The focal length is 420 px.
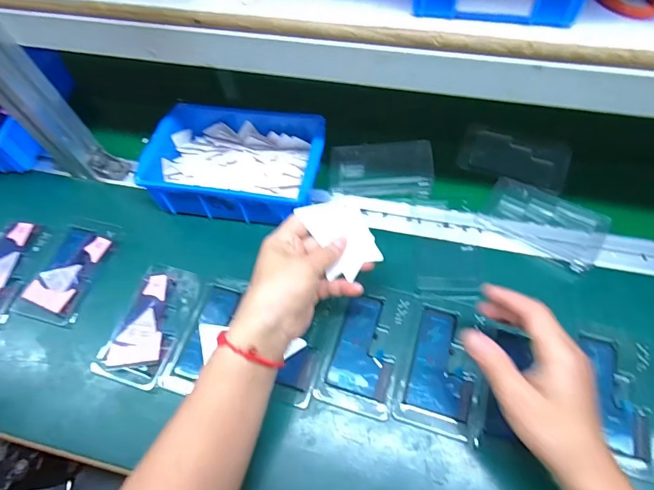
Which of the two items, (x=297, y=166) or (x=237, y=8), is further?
(x=297, y=166)

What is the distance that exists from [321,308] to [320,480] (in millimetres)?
158

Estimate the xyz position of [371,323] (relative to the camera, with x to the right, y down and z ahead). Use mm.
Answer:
(47, 81, 442)

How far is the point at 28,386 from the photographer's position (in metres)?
0.451

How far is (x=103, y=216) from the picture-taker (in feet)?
1.770

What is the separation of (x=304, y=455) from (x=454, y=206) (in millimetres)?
313

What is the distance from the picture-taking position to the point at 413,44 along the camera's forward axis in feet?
1.074

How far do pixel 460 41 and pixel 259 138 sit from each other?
11.49 inches

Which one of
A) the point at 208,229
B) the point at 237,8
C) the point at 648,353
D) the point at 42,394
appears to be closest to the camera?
the point at 237,8

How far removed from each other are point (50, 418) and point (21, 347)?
9.1 cm

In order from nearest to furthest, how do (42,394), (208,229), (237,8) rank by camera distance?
(237,8), (42,394), (208,229)

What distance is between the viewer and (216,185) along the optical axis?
0.513 m

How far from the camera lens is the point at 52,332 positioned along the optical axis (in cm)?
47.8

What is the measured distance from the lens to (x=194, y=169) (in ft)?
1.715

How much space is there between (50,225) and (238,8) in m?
0.368

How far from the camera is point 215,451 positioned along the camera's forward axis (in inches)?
12.89

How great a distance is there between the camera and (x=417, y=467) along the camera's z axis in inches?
15.04

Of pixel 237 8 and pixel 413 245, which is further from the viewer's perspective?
pixel 413 245

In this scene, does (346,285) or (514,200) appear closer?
(346,285)

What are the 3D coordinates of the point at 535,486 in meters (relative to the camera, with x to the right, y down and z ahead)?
(0.175, 0.202, 0.356)

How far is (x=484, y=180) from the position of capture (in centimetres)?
51.2

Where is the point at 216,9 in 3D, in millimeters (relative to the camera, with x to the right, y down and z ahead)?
(-92, -198, 354)

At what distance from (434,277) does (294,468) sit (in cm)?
23.0
